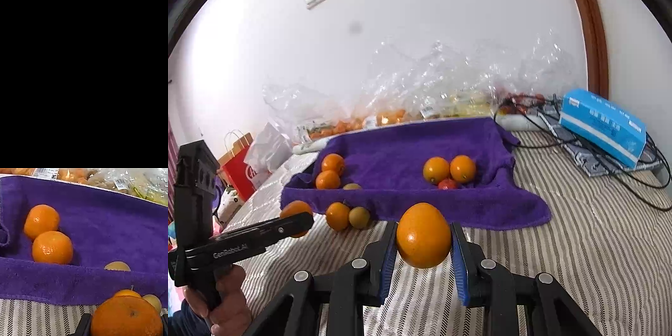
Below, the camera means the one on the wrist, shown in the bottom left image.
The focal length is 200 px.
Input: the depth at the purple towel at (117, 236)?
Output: 10.8 inches
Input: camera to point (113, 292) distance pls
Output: 6.6 inches
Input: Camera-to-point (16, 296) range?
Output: 6.3 inches
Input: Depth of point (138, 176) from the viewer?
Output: 14.8 inches
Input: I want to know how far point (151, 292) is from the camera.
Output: 6.8 inches
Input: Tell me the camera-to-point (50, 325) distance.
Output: 5.9 inches
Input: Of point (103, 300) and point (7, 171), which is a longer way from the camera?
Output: Point (7, 171)
